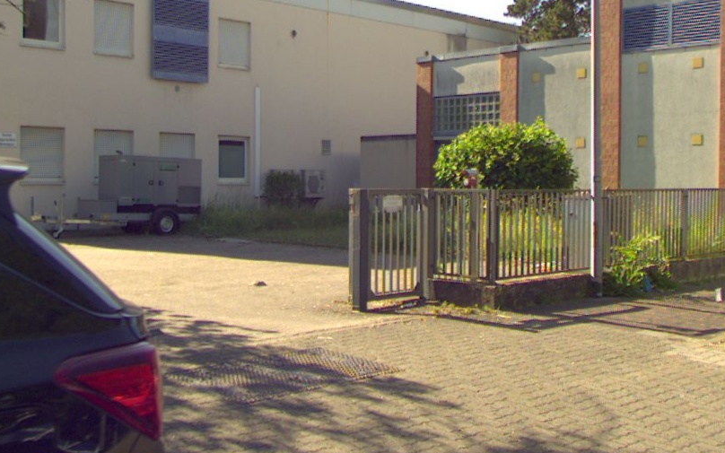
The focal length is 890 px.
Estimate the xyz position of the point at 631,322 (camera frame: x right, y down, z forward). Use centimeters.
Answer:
(272, 94, 950)

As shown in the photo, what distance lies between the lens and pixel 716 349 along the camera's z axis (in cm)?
836

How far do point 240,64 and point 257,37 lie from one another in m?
1.10

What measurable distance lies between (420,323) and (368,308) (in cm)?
137

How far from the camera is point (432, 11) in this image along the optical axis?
35.5m

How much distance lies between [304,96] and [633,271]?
1988 cm

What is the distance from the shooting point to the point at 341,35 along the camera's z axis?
105 ft

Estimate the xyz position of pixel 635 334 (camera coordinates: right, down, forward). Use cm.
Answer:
(258, 98, 884)

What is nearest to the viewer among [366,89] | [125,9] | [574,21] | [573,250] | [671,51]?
[573,250]

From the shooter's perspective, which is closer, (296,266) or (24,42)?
(296,266)

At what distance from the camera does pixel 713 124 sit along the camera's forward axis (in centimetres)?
1981

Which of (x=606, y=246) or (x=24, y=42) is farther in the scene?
(x=24, y=42)

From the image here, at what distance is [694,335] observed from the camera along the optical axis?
8.93 m

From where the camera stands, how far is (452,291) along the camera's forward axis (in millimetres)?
10774

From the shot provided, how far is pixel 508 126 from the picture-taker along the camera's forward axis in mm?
19145

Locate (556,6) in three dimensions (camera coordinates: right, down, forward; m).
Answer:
(7.43, -8.17, 35.05)

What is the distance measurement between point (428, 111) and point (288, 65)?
709 cm

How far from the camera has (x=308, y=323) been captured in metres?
8.67

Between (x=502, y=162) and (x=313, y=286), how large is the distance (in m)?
7.60

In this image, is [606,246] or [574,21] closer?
[606,246]

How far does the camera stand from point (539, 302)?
35.1 feet

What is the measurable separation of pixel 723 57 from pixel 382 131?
51.2 feet

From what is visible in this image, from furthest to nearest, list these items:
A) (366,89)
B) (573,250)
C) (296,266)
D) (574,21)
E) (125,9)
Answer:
(574,21) → (366,89) → (125,9) → (296,266) → (573,250)
